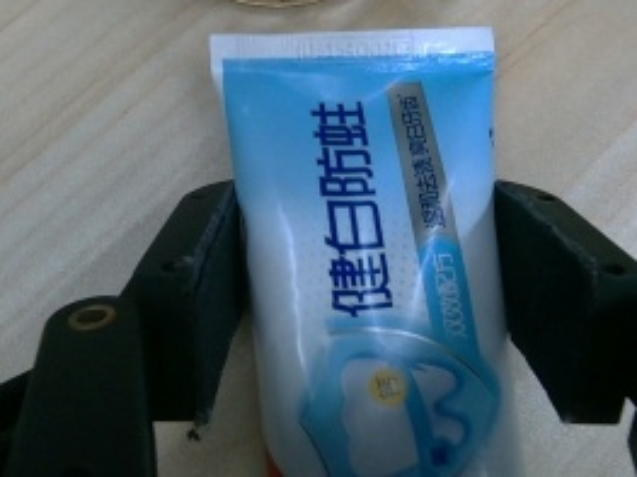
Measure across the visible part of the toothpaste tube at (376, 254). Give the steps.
True span ≈ 3.8 cm
Edge pixels: (251, 262), (495, 247)
Span in the image = √((495 - 251)² + (262 - 247)²) = 244 px
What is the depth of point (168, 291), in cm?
6.7
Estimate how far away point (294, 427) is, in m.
0.084
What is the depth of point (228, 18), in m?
0.121
